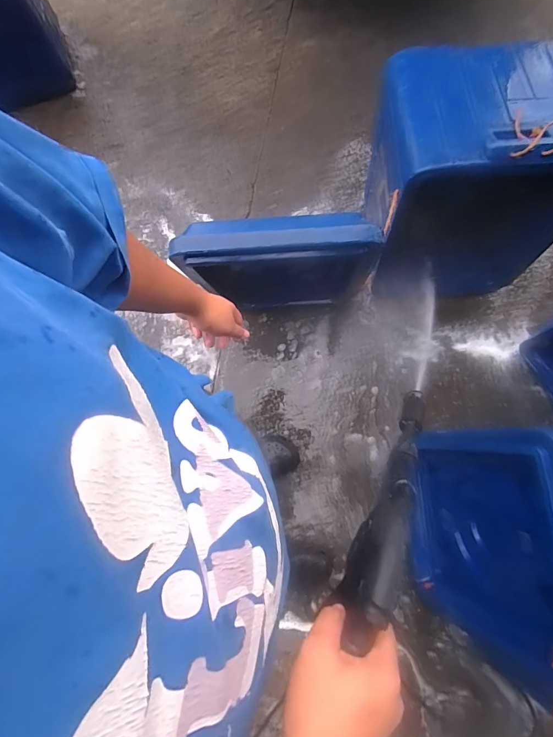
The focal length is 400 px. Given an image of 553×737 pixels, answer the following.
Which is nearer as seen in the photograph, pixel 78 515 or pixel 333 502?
pixel 78 515

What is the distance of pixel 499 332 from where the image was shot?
4.531 feet

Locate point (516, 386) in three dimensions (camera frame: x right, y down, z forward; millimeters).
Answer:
(840, 55, 1351)

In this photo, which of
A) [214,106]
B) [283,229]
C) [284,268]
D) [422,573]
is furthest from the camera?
[214,106]

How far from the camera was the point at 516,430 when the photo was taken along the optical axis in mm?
826

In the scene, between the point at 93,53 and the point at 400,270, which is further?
the point at 93,53

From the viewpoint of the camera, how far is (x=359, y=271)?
3.736 ft

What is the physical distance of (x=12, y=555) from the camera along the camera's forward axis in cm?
14.7

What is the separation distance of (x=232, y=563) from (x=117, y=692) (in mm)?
115

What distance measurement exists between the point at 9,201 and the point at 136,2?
1.91 metres

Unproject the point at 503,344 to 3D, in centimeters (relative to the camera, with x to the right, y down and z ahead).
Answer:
(81.2, -9.4, 136.9)

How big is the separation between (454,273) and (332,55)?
44.11 inches

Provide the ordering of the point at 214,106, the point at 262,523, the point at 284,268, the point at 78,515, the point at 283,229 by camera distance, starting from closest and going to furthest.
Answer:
the point at 78,515, the point at 262,523, the point at 283,229, the point at 284,268, the point at 214,106

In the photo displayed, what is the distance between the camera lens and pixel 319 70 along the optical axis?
153.4 cm

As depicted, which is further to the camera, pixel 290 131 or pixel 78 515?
pixel 290 131

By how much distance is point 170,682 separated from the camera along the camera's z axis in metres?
0.24

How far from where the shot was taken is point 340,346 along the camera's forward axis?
141.2cm

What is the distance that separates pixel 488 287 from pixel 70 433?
1417 millimetres

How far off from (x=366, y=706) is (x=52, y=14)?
2.14 m

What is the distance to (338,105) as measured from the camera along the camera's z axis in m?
1.54

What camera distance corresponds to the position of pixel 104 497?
0.19 m

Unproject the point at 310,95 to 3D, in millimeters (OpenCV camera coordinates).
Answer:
(146, -1152, 1538)

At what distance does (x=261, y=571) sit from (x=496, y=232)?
1.16 meters
